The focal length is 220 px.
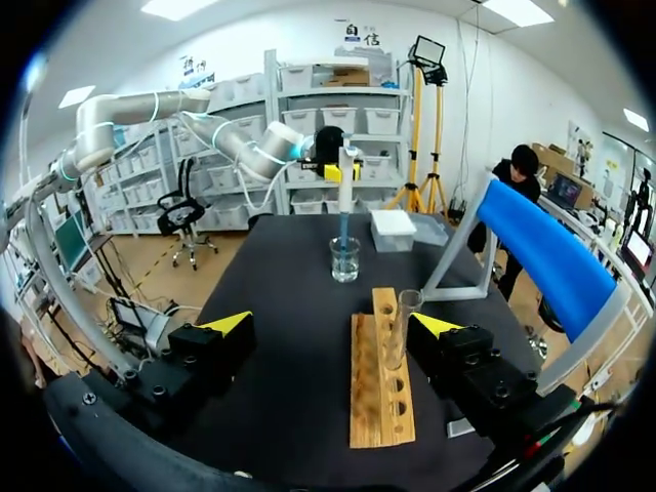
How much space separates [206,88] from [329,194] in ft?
5.447

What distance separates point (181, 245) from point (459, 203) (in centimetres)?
340.0

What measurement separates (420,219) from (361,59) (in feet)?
5.288

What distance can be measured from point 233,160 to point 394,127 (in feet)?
4.856

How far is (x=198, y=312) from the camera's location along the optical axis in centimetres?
129.3

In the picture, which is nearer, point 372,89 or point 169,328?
point 169,328

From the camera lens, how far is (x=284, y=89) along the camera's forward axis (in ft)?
4.733

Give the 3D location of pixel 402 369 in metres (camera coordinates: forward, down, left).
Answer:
(0.214, 0.155, -0.084)

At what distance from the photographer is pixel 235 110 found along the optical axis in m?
1.869

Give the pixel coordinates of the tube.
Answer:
[400,326]

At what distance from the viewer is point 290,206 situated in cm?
212.5

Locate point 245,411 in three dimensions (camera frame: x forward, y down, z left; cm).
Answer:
(22.8, 25.8, 12.9)

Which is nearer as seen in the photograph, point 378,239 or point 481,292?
point 481,292

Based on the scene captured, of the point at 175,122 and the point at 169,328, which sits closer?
the point at 169,328

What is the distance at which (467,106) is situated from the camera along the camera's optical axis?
168.4cm

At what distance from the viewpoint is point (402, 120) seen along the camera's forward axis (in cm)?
178.6

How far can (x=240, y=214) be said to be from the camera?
6.671ft

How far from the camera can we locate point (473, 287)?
423 mm
